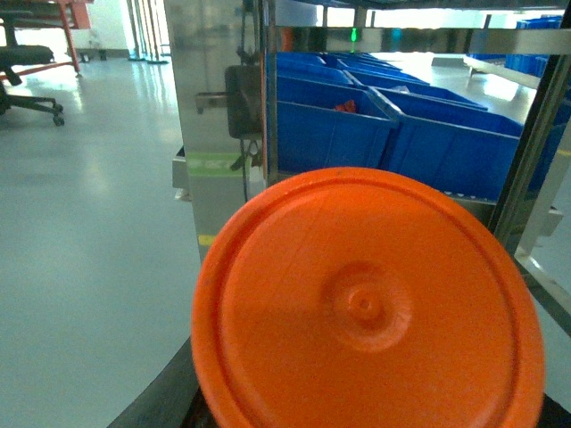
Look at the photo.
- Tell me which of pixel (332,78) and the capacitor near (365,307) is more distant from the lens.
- Pixel (332,78).
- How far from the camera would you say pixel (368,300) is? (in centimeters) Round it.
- 7 centimeters.
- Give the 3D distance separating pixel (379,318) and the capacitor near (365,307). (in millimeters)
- 4 millimeters.
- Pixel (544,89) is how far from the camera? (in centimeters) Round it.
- 72 centimeters.
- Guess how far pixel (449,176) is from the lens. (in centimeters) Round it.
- 92 centimeters.
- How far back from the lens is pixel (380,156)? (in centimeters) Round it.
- 87 centimeters.
